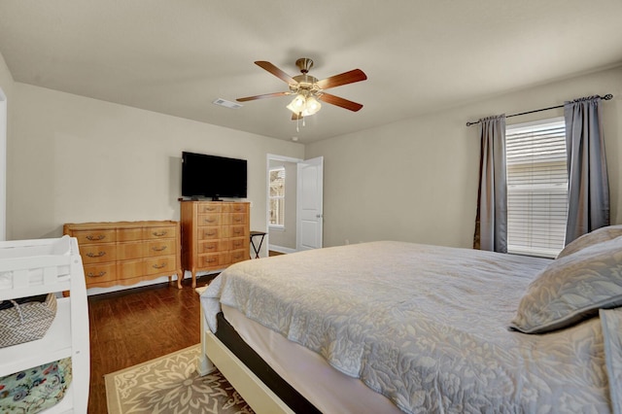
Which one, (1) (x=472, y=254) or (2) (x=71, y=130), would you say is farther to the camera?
(2) (x=71, y=130)

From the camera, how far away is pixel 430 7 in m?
1.84

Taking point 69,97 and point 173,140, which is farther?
point 173,140

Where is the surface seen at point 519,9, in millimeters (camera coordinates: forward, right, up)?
(1844, 1408, 1336)

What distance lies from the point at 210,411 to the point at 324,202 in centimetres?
426

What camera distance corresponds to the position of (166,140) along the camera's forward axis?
4.02m

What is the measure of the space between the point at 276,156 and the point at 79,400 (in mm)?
4836

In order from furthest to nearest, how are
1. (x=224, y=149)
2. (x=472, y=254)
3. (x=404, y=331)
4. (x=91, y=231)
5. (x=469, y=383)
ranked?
(x=224, y=149), (x=91, y=231), (x=472, y=254), (x=404, y=331), (x=469, y=383)

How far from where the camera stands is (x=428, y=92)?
10.5ft

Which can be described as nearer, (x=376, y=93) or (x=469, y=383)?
(x=469, y=383)

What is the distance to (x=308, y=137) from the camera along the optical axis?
5344mm

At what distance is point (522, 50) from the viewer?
2320mm

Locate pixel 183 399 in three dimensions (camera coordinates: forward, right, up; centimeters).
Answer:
(166, -78, -117)

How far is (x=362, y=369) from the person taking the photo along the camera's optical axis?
898mm

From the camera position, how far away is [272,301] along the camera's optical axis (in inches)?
52.4

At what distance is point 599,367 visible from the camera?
62 cm

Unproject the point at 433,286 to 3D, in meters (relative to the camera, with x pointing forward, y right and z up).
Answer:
(1.36, 0.61, -0.39)

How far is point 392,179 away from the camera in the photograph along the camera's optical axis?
4383 mm

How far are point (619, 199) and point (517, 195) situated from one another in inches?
32.2

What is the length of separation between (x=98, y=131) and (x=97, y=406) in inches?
126

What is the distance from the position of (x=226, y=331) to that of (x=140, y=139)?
10.8 feet

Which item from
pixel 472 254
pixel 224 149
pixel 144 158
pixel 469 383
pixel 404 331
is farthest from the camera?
pixel 224 149

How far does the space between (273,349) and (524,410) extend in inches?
38.1
